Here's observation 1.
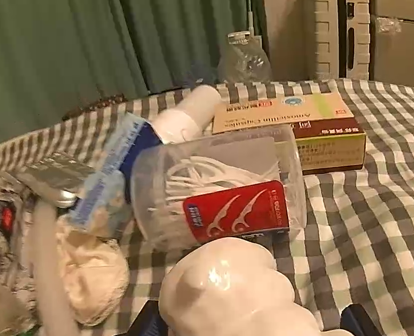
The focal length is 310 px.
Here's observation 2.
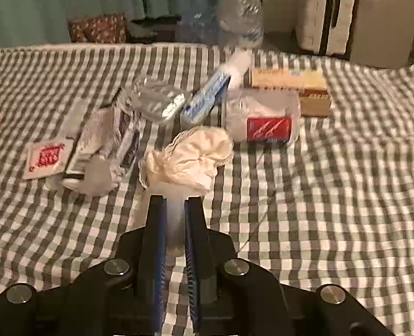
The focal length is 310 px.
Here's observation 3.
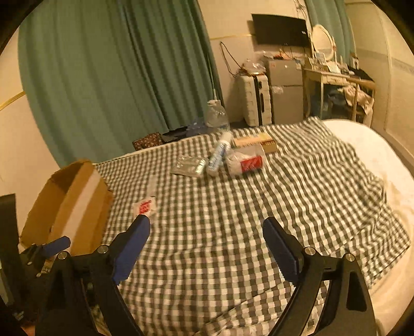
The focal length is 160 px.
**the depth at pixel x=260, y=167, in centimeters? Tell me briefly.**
Looking through the camera, pixel x=260, y=167 is about 34.0 cm away.

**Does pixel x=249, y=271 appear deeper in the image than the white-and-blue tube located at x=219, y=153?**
No.

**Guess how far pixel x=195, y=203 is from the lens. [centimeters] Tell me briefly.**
The range from the camera to pixel x=195, y=203 is 33.6 cm.

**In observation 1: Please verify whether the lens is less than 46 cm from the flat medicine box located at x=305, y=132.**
Yes.

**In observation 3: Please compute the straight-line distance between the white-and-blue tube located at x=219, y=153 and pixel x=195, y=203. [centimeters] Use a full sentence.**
In the real scene, the white-and-blue tube located at x=219, y=153 and pixel x=195, y=203 are separated by 12.0 cm, point to point.

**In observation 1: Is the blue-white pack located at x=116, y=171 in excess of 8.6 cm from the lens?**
Yes.

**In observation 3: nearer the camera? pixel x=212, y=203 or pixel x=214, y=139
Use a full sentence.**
Comparing pixel x=212, y=203 and pixel x=214, y=139, the smaller distance from the camera belongs to pixel x=212, y=203.

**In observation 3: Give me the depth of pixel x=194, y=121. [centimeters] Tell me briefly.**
Pixel x=194, y=121 is at a depth of 178.0 cm.

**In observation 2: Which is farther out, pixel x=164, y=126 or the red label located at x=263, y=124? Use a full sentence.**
When pixel x=164, y=126 and the red label located at x=263, y=124 are compared by camera distance, the farther is pixel x=164, y=126.

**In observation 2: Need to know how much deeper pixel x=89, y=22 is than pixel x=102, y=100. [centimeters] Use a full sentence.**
From the viewpoint, pixel x=89, y=22 is farther than pixel x=102, y=100 by approximately 108.9 cm.

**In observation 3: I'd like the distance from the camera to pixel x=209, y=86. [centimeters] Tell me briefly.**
Looking through the camera, pixel x=209, y=86 is about 178.1 cm away.

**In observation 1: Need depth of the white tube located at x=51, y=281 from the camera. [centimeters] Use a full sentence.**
The camera is separated from the white tube located at x=51, y=281 by 15.7 cm.

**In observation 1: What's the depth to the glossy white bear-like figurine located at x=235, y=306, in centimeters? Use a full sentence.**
From the lens, the glossy white bear-like figurine located at x=235, y=306 is about 8.0 cm away.

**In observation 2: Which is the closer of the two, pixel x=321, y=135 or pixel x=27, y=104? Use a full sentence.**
Of pixel x=321, y=135 and pixel x=27, y=104, the lower depth value goes to pixel x=321, y=135.

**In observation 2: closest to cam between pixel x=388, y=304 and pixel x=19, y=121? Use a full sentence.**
Of pixel x=388, y=304 and pixel x=19, y=121, the shallower in depth is pixel x=388, y=304.

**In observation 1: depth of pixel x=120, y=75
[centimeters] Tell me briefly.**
From the lens, pixel x=120, y=75 is about 187.2 cm away.

